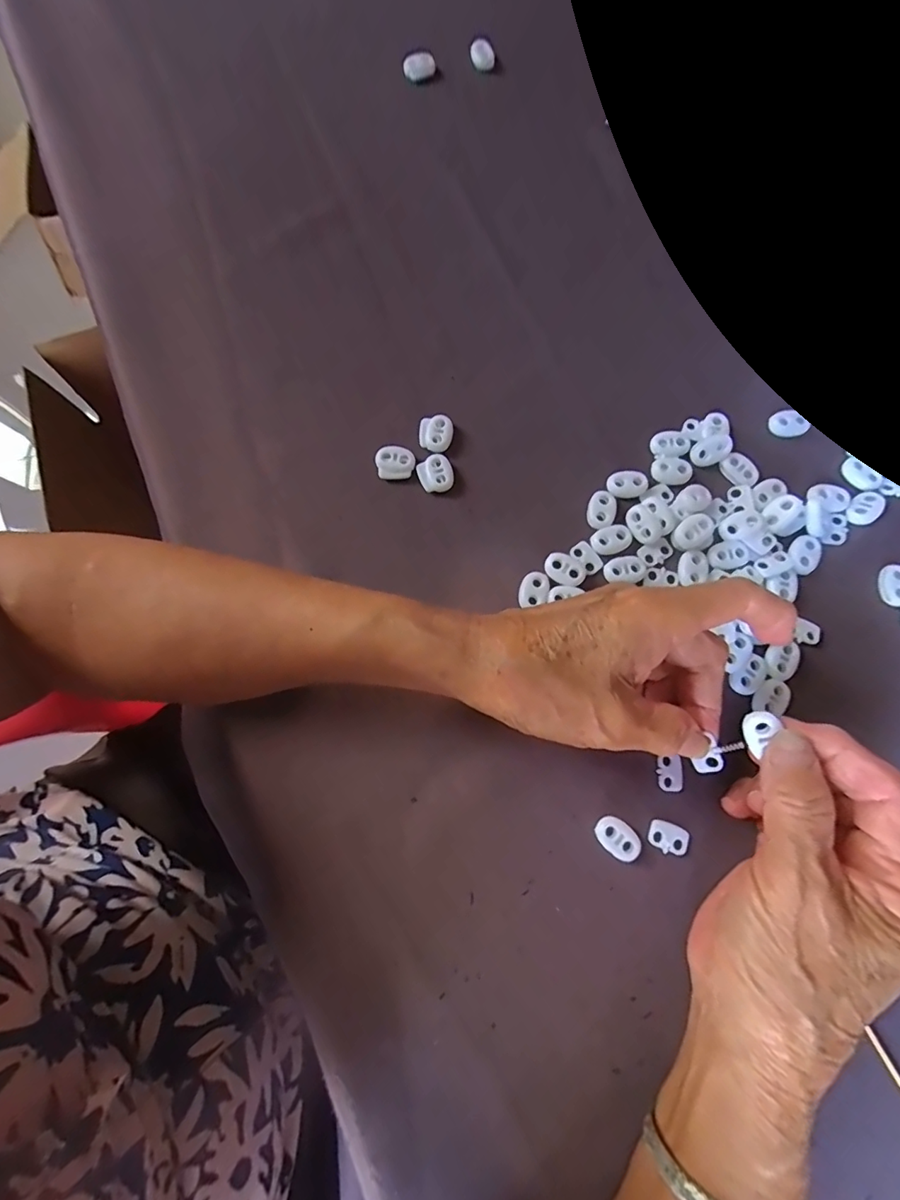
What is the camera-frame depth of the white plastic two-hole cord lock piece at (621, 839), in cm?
24.0
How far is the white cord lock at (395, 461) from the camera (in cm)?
28.3
